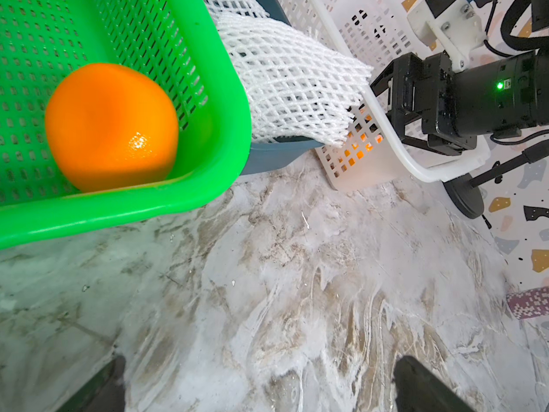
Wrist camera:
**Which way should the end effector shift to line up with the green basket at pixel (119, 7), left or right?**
left

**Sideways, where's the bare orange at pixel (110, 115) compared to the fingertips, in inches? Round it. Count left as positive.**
3

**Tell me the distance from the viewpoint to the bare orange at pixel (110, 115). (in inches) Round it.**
6

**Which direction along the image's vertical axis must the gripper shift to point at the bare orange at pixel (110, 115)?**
up

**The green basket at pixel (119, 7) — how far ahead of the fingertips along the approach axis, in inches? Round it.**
8

